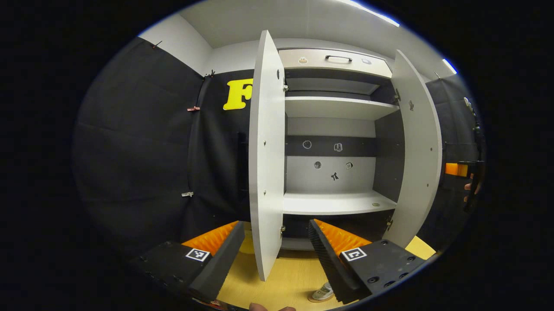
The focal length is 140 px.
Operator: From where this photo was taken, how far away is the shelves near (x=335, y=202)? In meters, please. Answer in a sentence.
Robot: In this image, the depth of the shelves near (x=335, y=202) is roughly 0.546 meters.
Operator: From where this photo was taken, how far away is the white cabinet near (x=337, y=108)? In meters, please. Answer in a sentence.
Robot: In this image, the depth of the white cabinet near (x=337, y=108) is roughly 0.536 meters.
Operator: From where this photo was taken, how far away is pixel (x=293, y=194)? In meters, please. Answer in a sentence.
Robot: In this image, the depth of pixel (x=293, y=194) is roughly 0.692 meters.
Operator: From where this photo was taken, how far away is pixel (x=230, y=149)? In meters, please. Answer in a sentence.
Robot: In this image, the depth of pixel (x=230, y=149) is roughly 1.007 meters.
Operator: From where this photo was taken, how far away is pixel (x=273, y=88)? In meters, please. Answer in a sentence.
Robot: In this image, the depth of pixel (x=273, y=88) is roughly 0.301 meters.
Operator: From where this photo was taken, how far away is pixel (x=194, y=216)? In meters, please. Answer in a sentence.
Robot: In this image, the depth of pixel (x=194, y=216) is roughly 0.915 meters.
